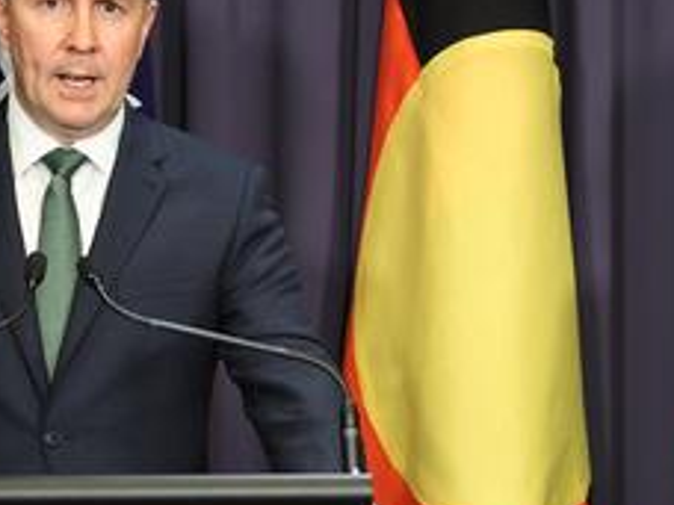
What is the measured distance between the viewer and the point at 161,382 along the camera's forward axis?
7.98 m

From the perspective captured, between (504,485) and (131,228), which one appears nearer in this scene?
(131,228)

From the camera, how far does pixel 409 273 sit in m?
9.75

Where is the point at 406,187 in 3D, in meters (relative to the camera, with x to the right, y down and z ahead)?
(0.12, -0.11, 9.80)

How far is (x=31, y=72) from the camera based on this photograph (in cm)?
807

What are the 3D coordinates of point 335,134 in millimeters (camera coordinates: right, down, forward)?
(-3, -219, 10261)

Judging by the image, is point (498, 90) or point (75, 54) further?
point (498, 90)

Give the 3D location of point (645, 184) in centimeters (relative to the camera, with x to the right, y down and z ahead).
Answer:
(58, -13, 1040)

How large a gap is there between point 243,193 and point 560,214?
1.64m

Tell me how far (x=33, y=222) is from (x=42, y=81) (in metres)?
0.21

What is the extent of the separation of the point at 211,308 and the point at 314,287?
7.32 feet

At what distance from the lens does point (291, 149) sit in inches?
403

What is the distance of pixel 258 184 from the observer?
8199 millimetres

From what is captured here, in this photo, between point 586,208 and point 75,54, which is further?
point 586,208

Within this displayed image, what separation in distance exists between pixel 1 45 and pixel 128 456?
1.34 m

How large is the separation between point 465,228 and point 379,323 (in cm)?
35

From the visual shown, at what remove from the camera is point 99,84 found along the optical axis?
8037mm

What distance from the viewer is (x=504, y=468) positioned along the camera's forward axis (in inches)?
373

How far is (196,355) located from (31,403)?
0.30 m

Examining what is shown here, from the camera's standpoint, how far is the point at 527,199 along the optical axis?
9583 mm

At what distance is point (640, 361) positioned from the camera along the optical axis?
34.1ft
